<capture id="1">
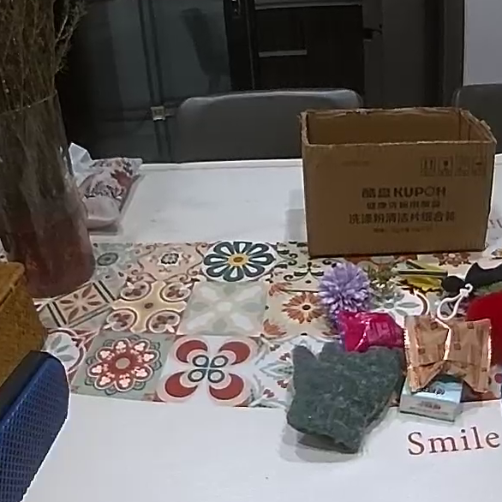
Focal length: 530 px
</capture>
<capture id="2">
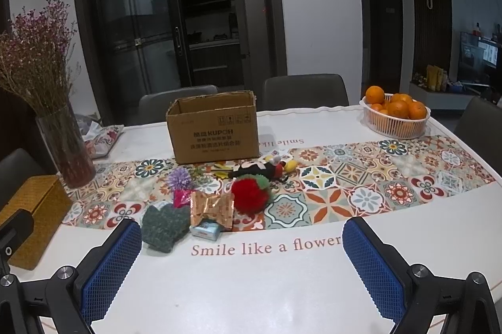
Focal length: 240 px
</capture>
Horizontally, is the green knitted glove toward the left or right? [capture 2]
left

